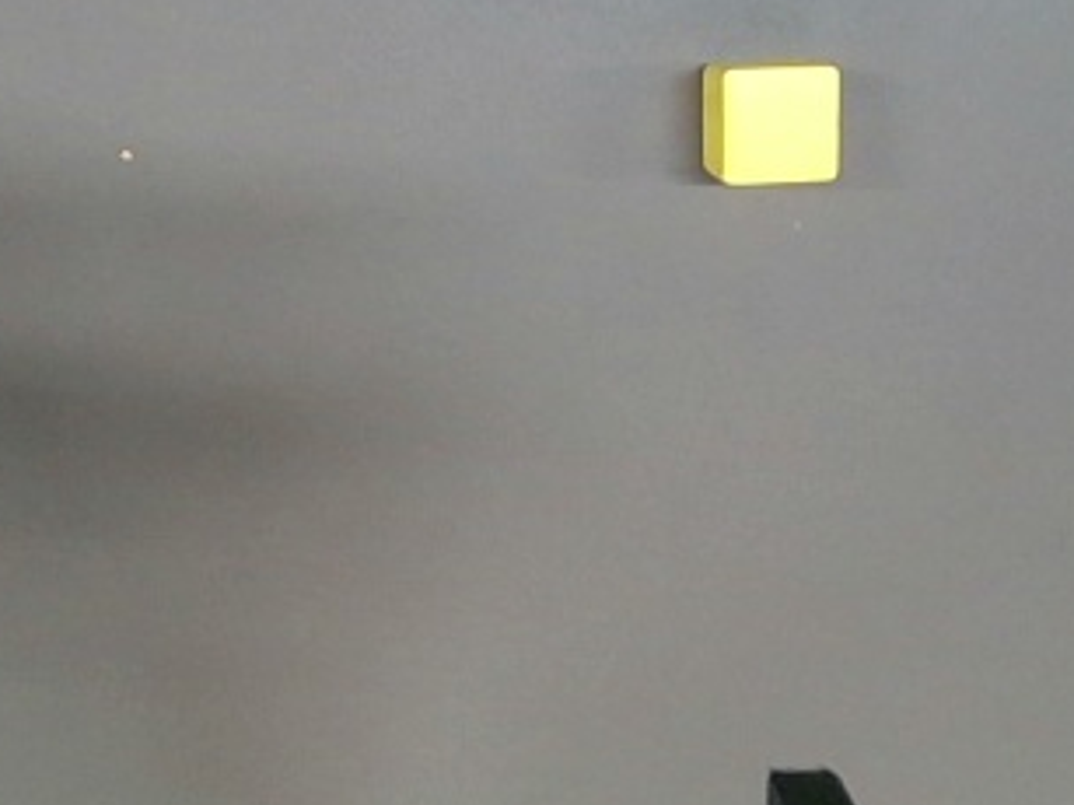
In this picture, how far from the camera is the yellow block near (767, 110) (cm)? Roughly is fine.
58

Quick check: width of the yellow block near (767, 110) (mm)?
56

